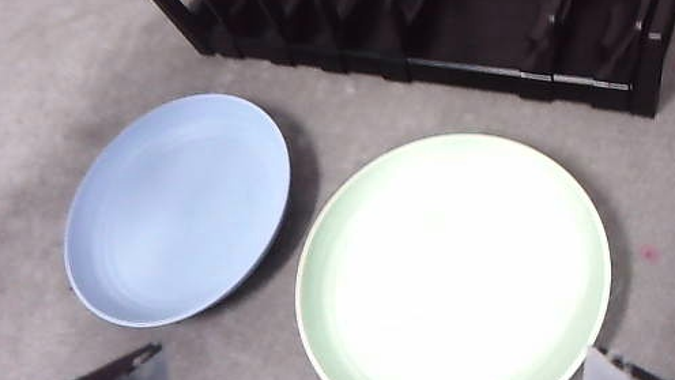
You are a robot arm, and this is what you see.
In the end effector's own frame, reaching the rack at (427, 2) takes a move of 3.1cm to the right, 7.3cm up and 41.4cm forward.
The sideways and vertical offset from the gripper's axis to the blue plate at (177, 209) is 17.2cm to the left and 8.3cm down.
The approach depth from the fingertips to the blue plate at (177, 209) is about 35.9cm.
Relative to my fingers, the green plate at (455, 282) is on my right.
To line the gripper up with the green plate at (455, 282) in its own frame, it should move 4.3cm to the right and 9.9cm down.
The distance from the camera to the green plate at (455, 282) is 40.5cm.
